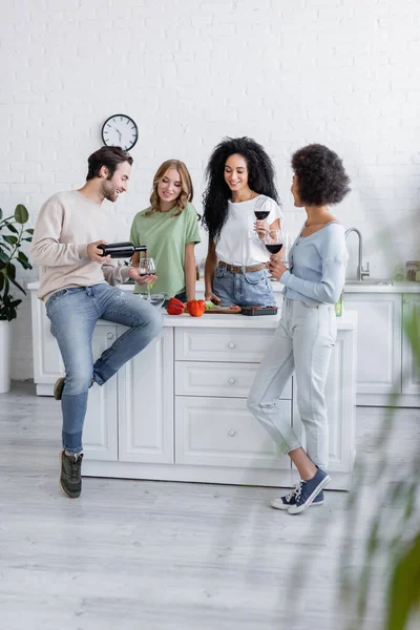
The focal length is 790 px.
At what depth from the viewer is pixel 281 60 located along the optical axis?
543 centimetres

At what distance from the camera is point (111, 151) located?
347 cm

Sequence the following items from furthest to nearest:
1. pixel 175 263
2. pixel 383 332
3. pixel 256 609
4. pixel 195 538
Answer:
pixel 383 332, pixel 175 263, pixel 195 538, pixel 256 609

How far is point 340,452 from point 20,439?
74.8 inches

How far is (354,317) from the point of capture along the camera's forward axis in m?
3.49

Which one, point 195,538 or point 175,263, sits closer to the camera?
point 195,538

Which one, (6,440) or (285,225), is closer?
(6,440)

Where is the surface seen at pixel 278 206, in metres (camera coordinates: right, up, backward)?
(0.34, 0.54, -3.90)

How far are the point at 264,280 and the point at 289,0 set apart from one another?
255cm

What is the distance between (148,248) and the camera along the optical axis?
12.5ft

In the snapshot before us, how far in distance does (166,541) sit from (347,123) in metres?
3.42

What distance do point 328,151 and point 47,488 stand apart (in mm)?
1927

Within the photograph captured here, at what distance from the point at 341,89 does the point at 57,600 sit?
4.01 metres

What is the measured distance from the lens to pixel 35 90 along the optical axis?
18.9ft

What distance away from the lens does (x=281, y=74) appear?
17.9 feet

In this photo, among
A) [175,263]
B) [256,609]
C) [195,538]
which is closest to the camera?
[256,609]

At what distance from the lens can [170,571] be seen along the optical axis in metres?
2.70

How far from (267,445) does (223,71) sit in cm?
332

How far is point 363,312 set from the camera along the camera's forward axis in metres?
5.10

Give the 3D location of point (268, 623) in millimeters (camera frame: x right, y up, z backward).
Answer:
(171, -905, -2318)

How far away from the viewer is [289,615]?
42 cm

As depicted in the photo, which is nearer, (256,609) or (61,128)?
(256,609)

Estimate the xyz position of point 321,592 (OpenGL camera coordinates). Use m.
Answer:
(0.36, -0.89, -2.54)
